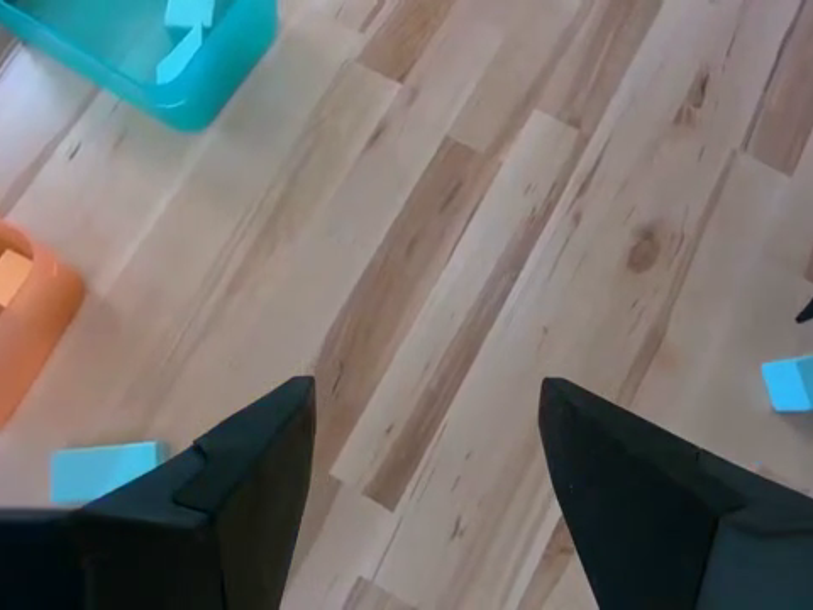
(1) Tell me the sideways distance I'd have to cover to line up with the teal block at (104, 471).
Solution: For the teal block at (104, 471): 17 centimetres left.
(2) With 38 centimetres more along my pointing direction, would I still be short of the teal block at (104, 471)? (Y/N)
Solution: N
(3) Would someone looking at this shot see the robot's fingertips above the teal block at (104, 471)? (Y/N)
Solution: Y.
